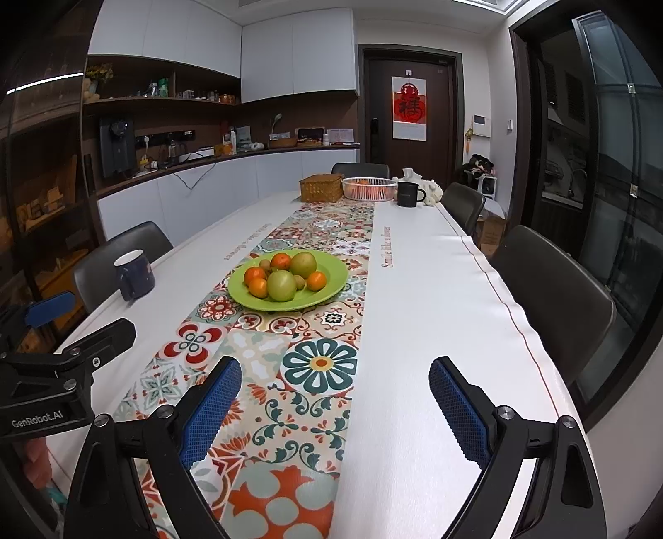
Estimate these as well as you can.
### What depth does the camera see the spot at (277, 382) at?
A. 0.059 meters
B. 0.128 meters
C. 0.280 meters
C. 0.280 meters

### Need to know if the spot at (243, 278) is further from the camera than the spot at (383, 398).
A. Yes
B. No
A. Yes

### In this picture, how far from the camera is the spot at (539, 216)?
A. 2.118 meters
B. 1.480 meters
B. 1.480 meters

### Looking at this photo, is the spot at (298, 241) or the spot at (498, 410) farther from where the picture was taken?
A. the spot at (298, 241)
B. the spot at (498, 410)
A. the spot at (298, 241)

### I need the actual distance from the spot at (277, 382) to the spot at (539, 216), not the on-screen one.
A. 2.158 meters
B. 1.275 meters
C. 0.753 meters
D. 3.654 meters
A. 2.158 meters

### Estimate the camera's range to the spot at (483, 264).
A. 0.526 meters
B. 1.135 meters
A. 0.526 meters

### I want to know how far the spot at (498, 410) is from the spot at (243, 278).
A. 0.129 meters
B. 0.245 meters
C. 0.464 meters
C. 0.464 meters

